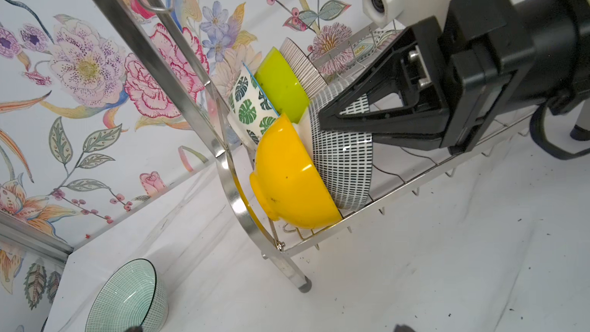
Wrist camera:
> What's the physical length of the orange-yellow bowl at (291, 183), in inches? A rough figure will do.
Looks like 4in.
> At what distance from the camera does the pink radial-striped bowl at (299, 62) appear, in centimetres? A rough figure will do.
Roughly 28cm from the viewpoint.
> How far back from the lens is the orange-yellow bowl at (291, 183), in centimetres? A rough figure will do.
21cm.
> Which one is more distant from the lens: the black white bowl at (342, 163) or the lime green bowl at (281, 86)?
The lime green bowl is the farther one.
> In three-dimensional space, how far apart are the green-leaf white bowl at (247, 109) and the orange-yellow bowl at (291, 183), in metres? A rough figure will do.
Somewhere around 0.13m.
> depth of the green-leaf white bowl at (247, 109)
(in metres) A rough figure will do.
Depth: 0.29m.
